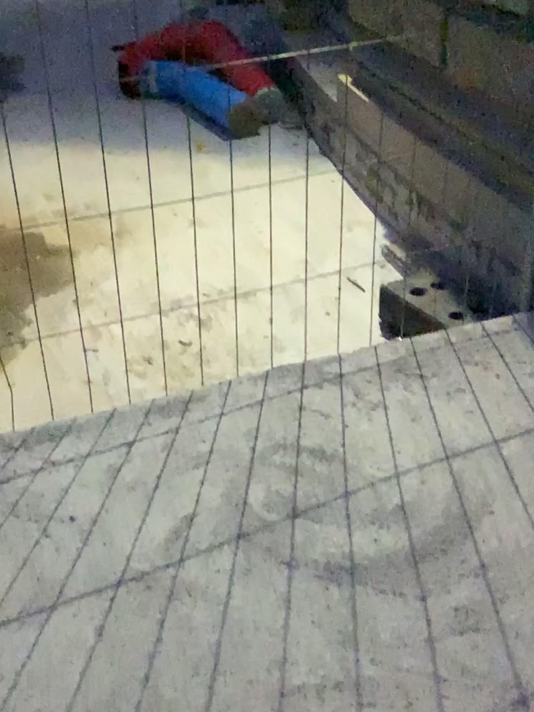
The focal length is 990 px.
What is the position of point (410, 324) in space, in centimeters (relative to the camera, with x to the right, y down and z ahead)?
(49, -10, 341)

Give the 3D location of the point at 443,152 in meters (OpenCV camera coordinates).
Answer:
(0.64, -0.74, 3.72)

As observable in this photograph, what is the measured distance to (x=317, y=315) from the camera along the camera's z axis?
3.56 metres

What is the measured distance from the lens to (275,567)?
6.47 feet

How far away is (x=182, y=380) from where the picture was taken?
10.2 feet

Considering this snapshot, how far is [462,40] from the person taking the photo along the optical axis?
3515 millimetres

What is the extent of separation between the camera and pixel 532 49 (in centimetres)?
305

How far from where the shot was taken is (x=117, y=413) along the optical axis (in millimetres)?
2545

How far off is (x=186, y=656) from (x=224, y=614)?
124 mm

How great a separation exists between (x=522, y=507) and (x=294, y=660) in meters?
0.65

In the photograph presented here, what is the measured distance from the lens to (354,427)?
240cm

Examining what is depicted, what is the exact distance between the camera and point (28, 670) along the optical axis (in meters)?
1.75

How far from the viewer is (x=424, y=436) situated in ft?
7.72

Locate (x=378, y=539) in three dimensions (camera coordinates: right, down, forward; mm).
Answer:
(231, 380, 2041)
